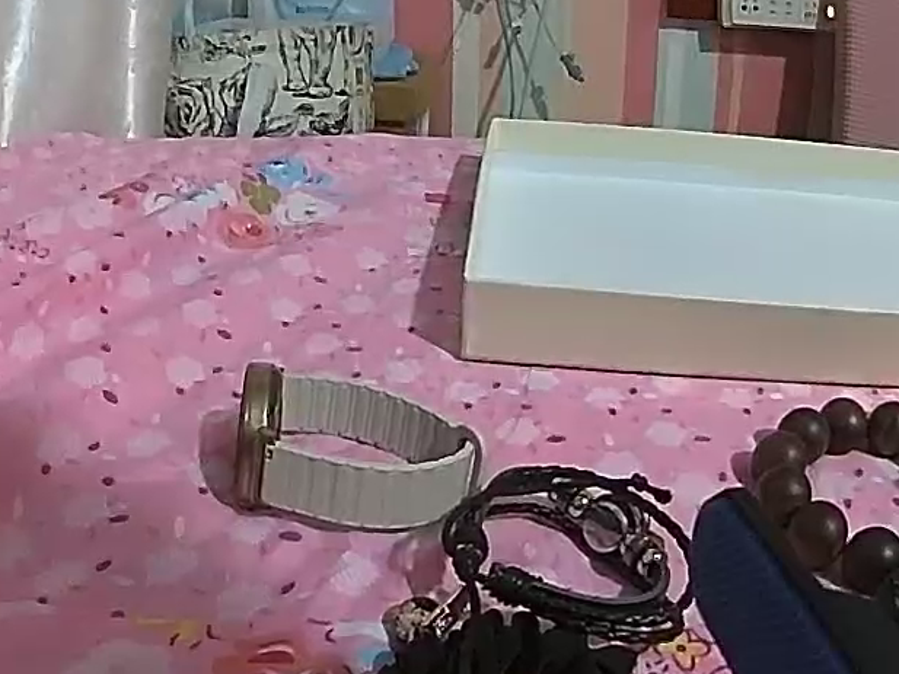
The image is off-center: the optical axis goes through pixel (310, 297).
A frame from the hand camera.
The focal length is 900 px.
> Measured from the camera, what are the coordinates of the pale-strap watch along x right, y down, z forward? Please use millimeters.
[4, 67, 250]
